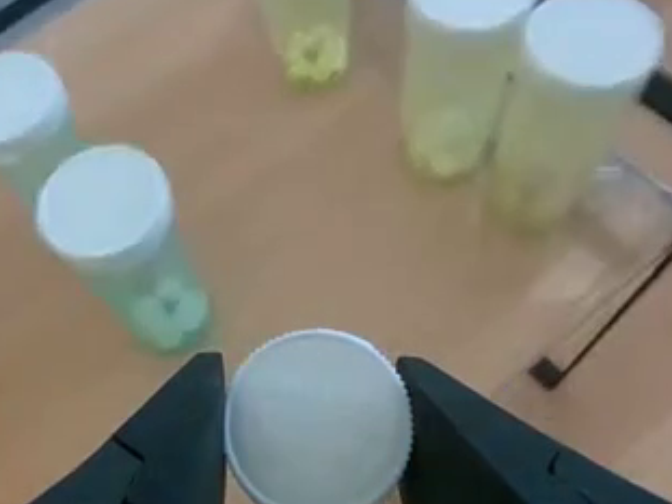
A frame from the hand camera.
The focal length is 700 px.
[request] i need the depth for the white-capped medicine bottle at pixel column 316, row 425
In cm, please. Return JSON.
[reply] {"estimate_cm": 9.7}
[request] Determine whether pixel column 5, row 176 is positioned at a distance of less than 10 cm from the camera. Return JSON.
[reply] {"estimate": false}
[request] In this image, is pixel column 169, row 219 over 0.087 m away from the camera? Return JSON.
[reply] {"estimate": true}
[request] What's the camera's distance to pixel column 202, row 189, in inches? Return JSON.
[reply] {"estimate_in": 8.4}
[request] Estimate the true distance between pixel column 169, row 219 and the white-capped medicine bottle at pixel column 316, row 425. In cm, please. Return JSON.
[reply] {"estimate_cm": 6.4}
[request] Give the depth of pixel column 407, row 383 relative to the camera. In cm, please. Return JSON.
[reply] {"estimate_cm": 10.0}
